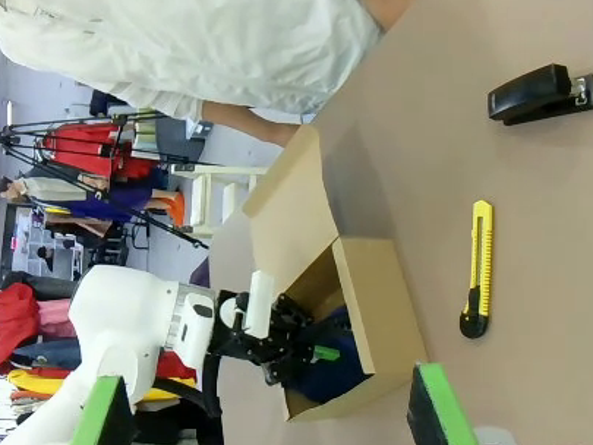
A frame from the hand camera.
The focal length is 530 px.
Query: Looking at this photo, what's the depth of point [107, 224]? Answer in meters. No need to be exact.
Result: Approx. 5.18 meters.
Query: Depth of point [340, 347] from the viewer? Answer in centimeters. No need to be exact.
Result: Approx. 68 centimeters.
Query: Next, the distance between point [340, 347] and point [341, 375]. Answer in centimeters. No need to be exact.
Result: Approx. 5 centimeters.
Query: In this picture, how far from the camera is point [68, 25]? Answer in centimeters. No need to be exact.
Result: Approx. 72 centimeters.
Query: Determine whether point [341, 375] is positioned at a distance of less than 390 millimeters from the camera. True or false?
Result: False.
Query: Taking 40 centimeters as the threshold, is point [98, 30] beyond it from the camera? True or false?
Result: True.
